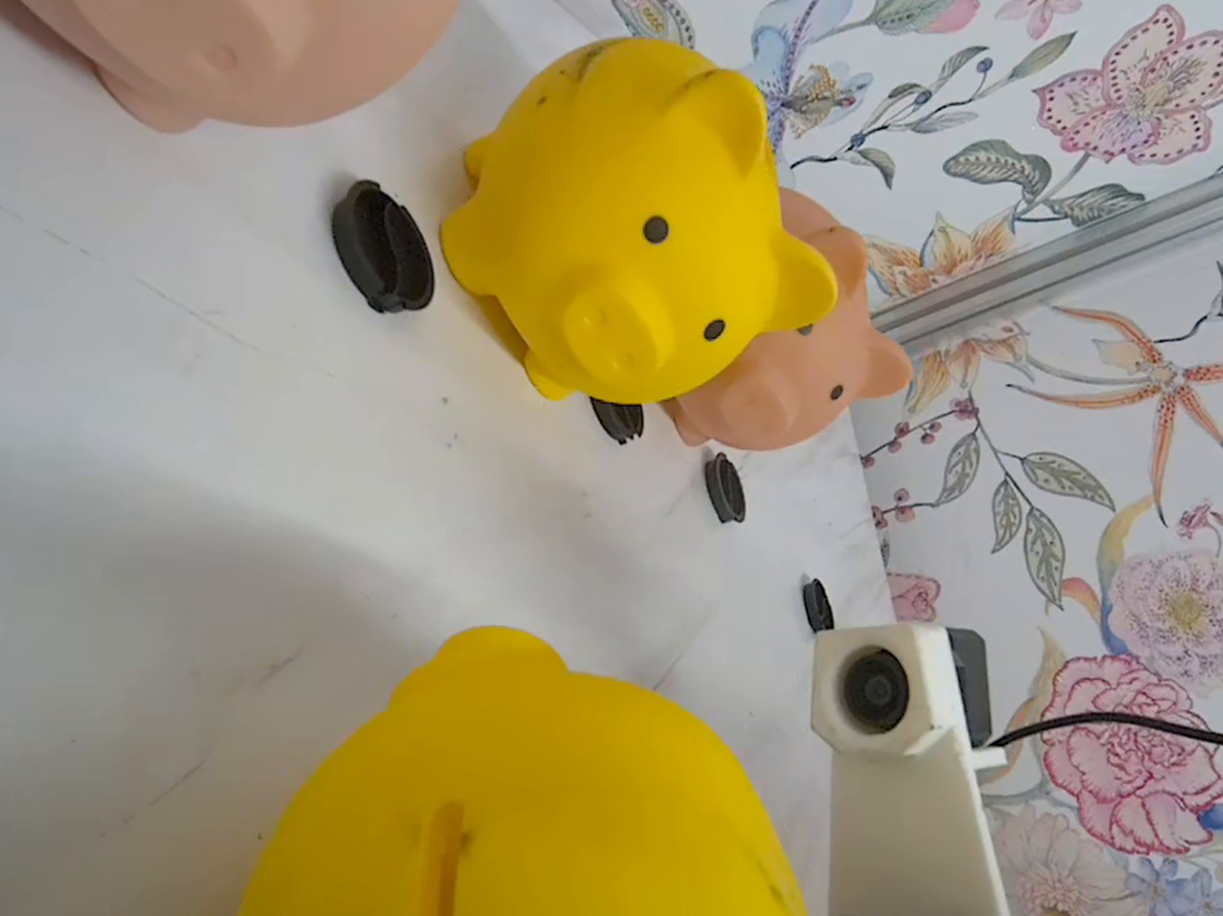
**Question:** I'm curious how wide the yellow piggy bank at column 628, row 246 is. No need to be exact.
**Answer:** 94 mm.

